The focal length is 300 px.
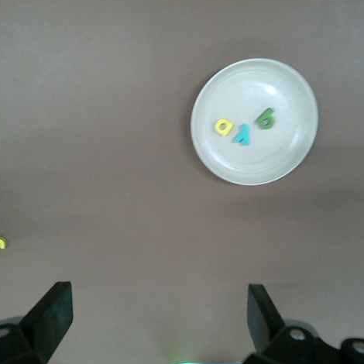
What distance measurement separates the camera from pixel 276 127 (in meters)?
0.491

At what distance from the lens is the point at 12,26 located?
0.461m

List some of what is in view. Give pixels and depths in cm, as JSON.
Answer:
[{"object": "beige plate", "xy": [281, 153], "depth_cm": 50.0}]

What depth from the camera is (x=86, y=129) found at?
504 millimetres

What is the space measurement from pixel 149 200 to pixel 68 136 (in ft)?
0.578

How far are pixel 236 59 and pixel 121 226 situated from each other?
34.8 centimetres

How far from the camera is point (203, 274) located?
0.576 meters

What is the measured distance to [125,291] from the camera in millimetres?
592

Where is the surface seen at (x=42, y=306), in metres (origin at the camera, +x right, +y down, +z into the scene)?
(-0.058, 0.052, 0.124)

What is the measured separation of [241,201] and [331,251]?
0.648 ft

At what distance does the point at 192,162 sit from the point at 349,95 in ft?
0.902

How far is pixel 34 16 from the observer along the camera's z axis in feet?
1.498

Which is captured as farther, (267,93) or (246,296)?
(246,296)

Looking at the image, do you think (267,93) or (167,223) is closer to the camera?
(267,93)

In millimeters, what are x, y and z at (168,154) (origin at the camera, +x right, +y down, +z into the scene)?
(-23, -47, 512)

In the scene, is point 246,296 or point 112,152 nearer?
point 112,152

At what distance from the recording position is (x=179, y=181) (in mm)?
525

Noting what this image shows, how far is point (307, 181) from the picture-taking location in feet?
1.699
